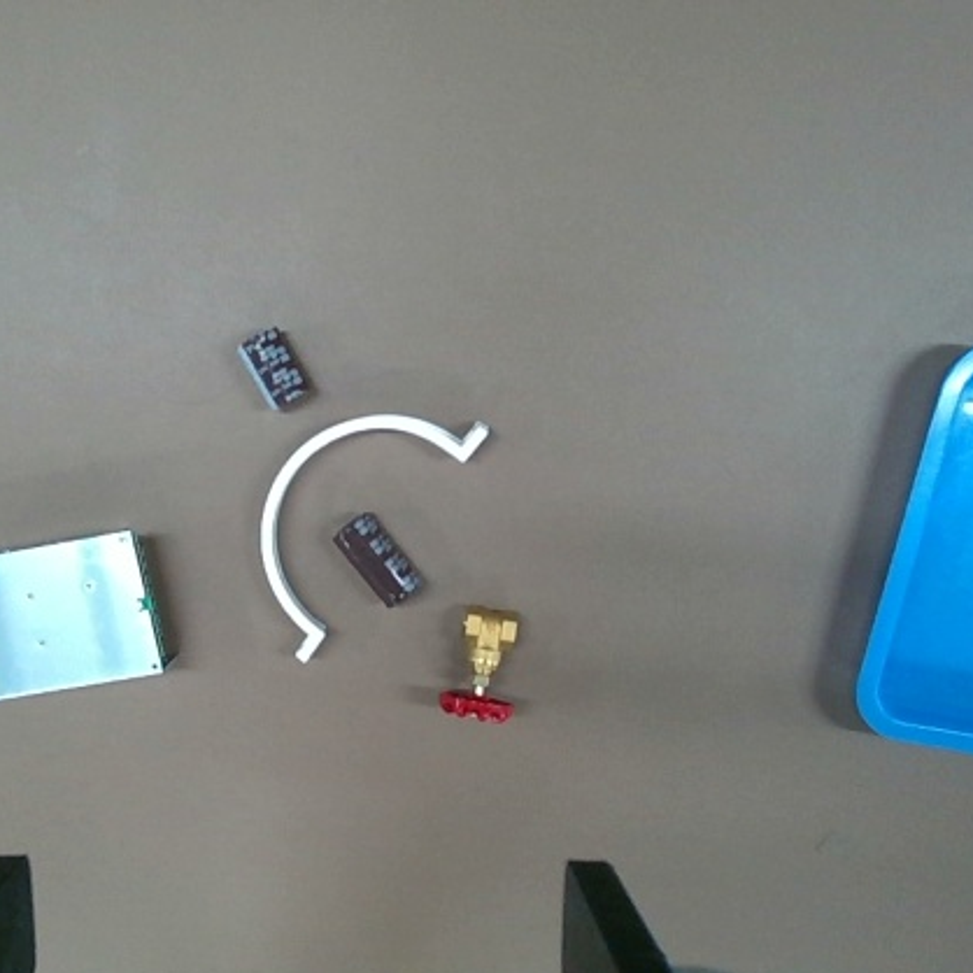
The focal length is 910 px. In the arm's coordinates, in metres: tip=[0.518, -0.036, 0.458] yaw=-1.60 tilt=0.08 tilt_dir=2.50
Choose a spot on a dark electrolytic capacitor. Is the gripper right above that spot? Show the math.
Dark electrolytic capacitor: pixel (371, 548)
Going straight down, the gripper lands at: (370, 558)
Offset right in the picture ≈ 0.001 m
Offset up in the picture ≈ 0.007 m
Picture right, in the arm's axes = (cos(yaw), sin(yaw)) = (cos(-1.60), sin(-1.60)) = (-0.029, -1.000)
Picture up, in the arm's axes = (-sin(yaw), cos(yaw)) = (1.000, -0.029)
Move = offset right × picture right + offset up × picture up = 0.001 × (-0.029, -1.000) + 0.007 × (1.000, -0.029) = (0.007, -0.001) m
Target = tip + move = (0.518, -0.036) + (0.007, -0.001) = (0.525, -0.037) m
Length of the move = √(0.007² + (-0.001)²) = 0.007 m
Lined up (within 0.02 m)? 0.007 < 0.02, so yes
